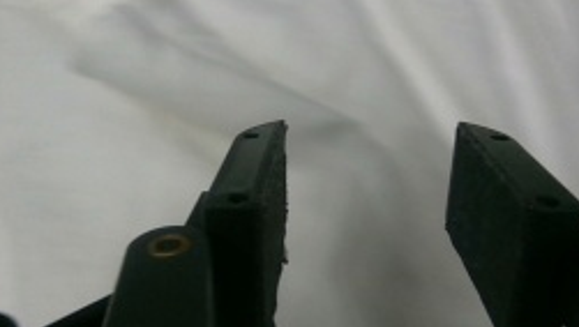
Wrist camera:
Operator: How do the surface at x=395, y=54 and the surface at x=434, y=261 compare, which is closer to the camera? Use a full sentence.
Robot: The surface at x=395, y=54 and the surface at x=434, y=261 differ in depth, and the closer of them is the surface at x=434, y=261.
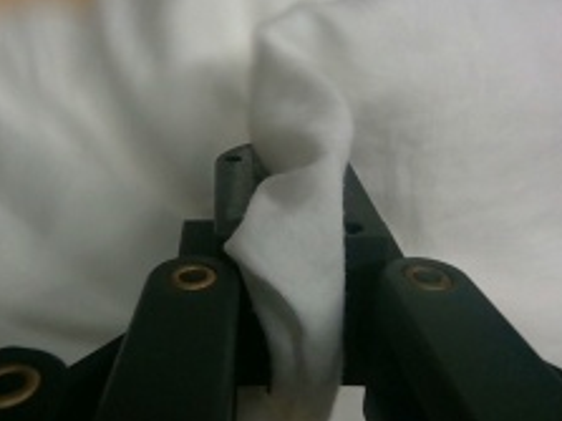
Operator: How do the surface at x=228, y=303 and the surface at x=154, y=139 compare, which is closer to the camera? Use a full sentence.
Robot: The surface at x=228, y=303 and the surface at x=154, y=139 differ in depth, and the closer of them is the surface at x=228, y=303.
